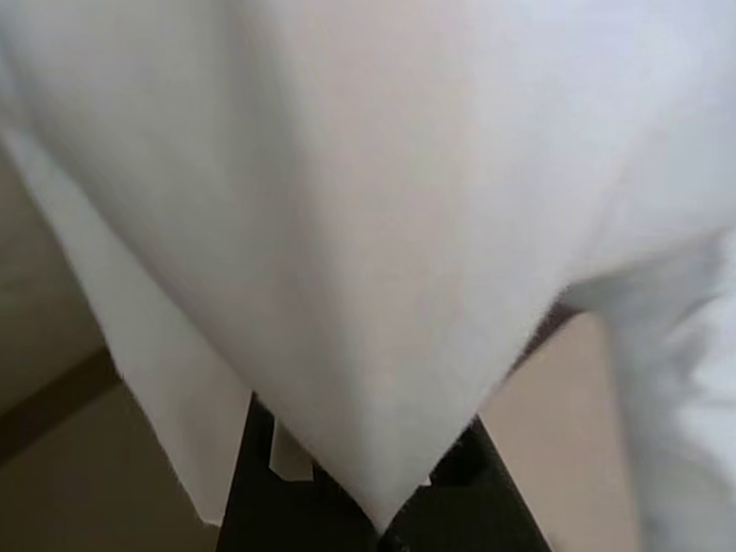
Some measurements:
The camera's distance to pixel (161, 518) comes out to 19.0 inches.
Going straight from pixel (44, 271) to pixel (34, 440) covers 6.8 inches.
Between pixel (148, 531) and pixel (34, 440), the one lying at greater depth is pixel (34, 440).
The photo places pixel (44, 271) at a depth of 26.2 inches.
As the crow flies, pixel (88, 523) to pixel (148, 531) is 2.2 inches.
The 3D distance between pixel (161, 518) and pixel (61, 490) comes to 4.3 inches.
